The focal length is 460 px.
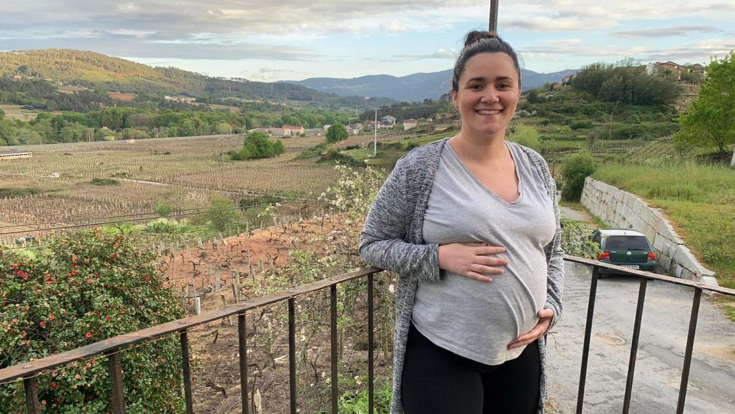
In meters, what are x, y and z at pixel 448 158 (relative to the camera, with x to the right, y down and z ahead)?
(0.22, -0.13, 1.29)

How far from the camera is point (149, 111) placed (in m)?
77.8

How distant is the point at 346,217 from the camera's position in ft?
17.0

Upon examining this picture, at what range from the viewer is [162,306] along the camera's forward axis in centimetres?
435

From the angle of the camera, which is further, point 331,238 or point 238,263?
point 238,263

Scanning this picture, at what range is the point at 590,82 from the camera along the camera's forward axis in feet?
190

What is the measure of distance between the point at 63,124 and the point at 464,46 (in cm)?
7768

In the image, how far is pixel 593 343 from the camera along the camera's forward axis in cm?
735

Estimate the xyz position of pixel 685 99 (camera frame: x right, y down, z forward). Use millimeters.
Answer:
(34261, -11607, 50031)

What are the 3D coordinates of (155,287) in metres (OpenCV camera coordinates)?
(-2.04, 0.78, 4.48)

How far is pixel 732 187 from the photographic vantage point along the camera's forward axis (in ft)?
45.3

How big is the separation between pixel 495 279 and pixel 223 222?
21002mm

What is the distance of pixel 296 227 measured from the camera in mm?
14047

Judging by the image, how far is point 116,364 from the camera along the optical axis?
106cm

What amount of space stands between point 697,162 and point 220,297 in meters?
21.8

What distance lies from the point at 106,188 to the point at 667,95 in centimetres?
5466

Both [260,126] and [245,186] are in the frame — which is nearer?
[245,186]

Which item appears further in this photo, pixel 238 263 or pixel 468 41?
pixel 238 263

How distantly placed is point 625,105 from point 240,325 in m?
58.4

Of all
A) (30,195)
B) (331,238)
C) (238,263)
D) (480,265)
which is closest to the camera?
(480,265)

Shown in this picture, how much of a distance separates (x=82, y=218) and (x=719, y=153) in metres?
32.5

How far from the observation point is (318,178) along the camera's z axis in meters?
32.4

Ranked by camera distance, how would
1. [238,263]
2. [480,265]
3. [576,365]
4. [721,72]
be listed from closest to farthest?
1. [480,265]
2. [576,365]
3. [238,263]
4. [721,72]
